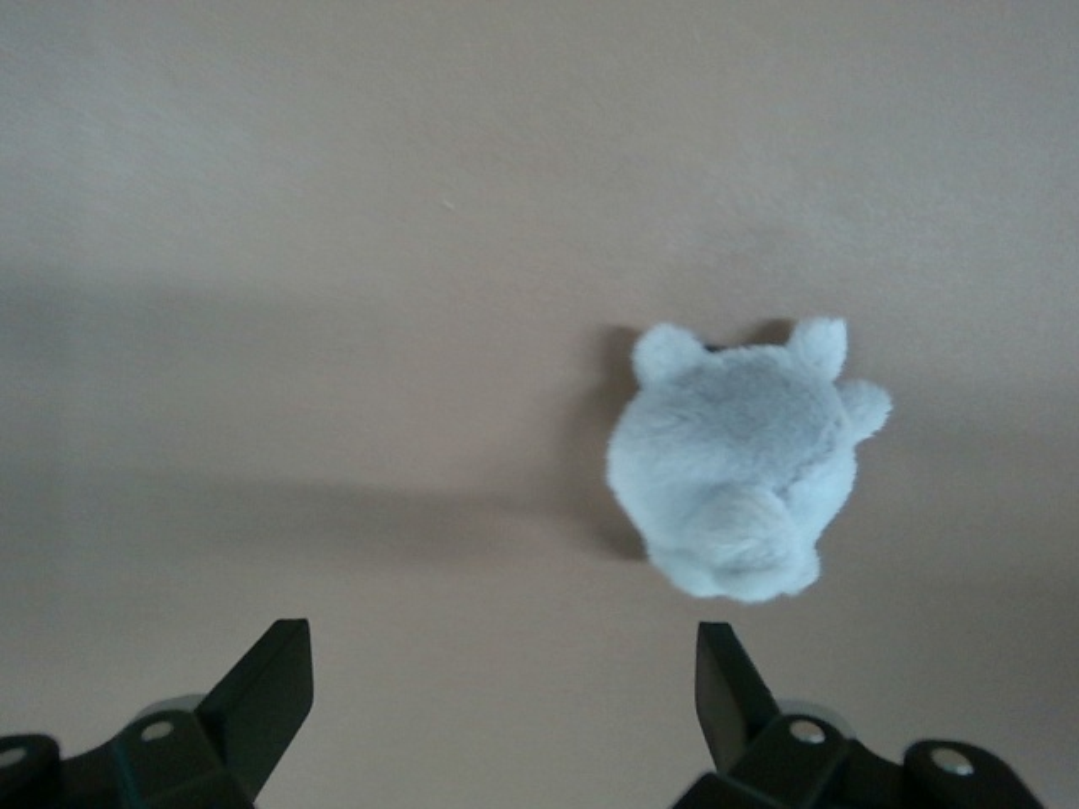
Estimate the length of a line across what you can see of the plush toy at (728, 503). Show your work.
Physical span ≈ 8.6 cm
Edge pixels: (704, 597), (770, 346)
Apparent span = √((770 − 704)² + (597 − 346)²) = 260 px
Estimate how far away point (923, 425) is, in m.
0.276
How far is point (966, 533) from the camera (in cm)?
28.7
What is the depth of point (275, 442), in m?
0.257
